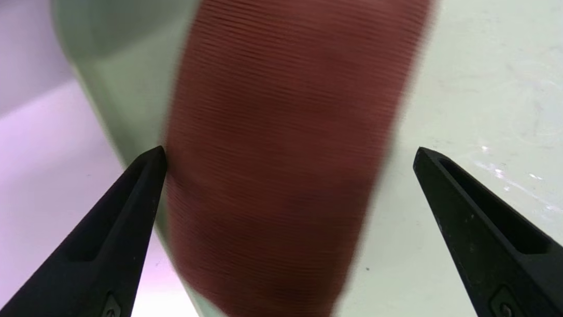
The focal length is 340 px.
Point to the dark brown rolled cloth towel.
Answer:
(287, 161)

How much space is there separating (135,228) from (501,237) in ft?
0.306

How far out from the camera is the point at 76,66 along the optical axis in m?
0.158

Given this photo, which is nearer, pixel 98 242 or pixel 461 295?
pixel 98 242

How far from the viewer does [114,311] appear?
0.248 feet

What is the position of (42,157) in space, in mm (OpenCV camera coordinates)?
(-129, -1, 173)

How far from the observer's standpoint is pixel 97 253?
74mm

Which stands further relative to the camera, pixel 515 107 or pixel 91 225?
pixel 515 107

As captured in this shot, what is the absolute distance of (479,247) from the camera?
8.9cm

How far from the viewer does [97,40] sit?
0.151 meters

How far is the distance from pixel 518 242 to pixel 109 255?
9.8 cm

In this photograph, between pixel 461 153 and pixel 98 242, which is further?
pixel 461 153

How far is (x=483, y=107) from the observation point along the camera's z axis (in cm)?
14.0

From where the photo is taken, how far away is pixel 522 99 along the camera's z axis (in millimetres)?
137

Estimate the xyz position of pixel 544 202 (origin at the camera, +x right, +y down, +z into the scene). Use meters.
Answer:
(0.112, 0.019, 0.146)

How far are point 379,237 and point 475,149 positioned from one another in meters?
0.056

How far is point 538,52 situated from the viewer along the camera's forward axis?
0.133 metres

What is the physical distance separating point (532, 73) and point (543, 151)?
0.032 metres
